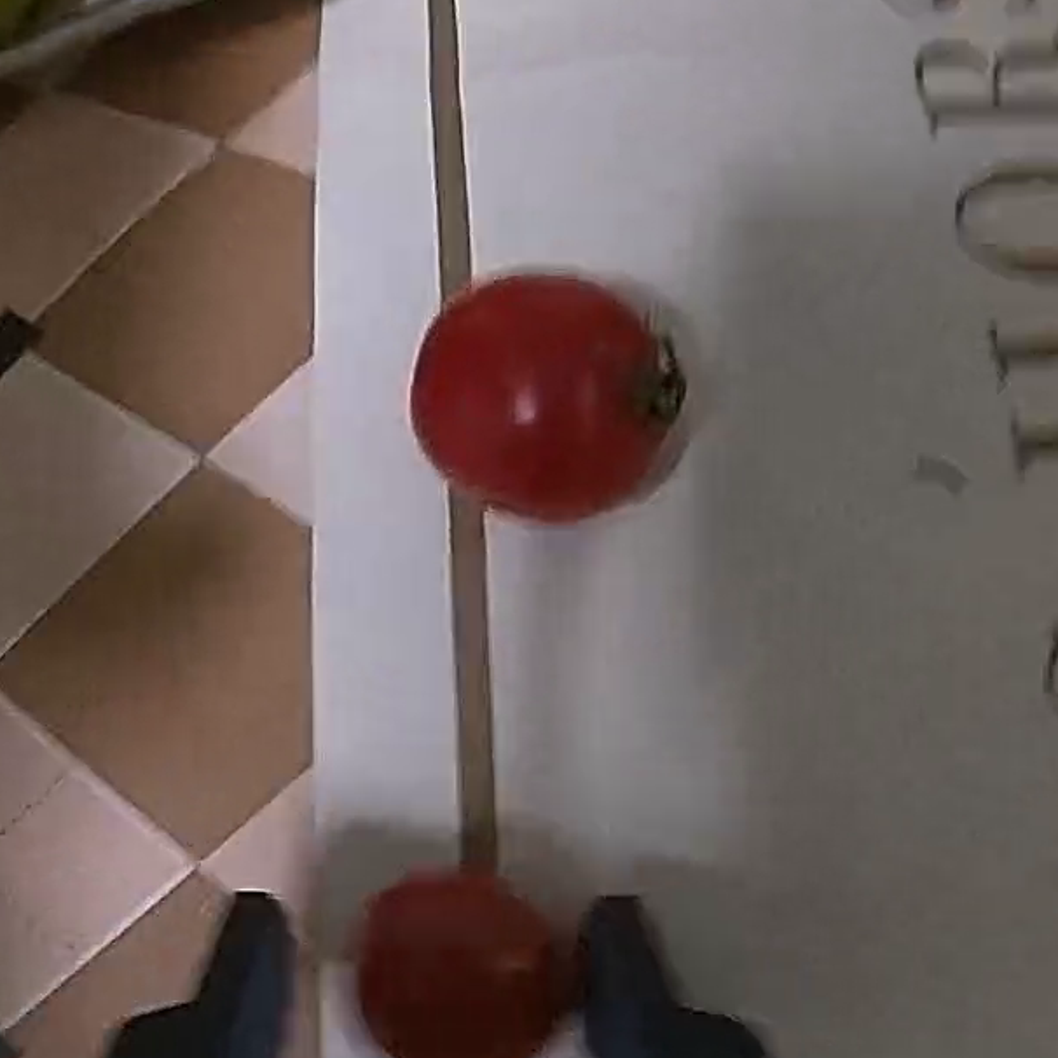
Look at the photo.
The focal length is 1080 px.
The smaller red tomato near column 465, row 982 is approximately 3 centimetres in width.
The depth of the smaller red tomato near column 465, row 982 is 12 centimetres.
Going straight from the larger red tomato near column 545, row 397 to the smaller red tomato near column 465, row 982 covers 7 centimetres.
